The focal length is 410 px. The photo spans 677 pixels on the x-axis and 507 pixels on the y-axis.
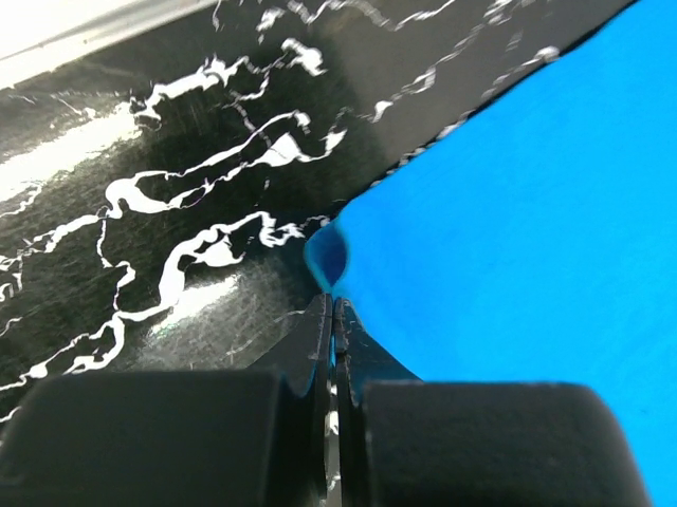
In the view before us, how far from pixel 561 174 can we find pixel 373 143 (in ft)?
0.50

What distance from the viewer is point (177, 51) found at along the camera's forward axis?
0.606 ft

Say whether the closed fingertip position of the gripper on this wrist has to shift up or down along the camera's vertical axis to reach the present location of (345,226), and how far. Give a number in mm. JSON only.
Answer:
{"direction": "up", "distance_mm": 37}

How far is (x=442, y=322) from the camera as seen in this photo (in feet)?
0.91

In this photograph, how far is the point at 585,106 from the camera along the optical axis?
0.946 feet

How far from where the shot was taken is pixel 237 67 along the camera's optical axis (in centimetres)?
19.6

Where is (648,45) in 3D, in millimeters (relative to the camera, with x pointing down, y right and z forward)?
(-155, 226, 299)

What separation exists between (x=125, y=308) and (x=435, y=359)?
0.633 feet

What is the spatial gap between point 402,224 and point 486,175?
0.07 m

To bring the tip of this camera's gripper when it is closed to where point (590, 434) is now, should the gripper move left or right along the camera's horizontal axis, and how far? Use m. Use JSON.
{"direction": "right", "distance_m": 0.022}

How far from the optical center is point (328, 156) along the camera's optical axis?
223 millimetres

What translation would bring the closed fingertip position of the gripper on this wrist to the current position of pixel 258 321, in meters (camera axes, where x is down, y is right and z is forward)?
(0.016, -0.043, 0.078)

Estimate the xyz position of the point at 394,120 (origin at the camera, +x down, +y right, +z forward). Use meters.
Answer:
(-0.078, 0.031, 0.234)

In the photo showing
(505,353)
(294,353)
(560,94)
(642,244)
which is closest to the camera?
(294,353)

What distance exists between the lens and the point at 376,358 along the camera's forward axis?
0.09 metres

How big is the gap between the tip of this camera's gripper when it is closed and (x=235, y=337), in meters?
0.10

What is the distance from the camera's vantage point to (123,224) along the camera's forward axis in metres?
0.19

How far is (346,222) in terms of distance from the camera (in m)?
0.23

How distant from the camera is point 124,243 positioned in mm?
192

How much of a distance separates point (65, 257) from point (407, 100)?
192mm

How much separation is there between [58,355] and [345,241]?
0.499 feet

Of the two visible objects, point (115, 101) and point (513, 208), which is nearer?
point (115, 101)

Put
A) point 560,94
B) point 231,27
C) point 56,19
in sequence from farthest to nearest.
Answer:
point 560,94
point 231,27
point 56,19

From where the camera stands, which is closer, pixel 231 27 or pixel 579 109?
pixel 231 27

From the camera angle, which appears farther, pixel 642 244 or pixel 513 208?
pixel 642 244

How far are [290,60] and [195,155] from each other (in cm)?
6.7

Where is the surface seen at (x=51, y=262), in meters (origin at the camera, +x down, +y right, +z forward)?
(0.002, -0.129, 0.183)
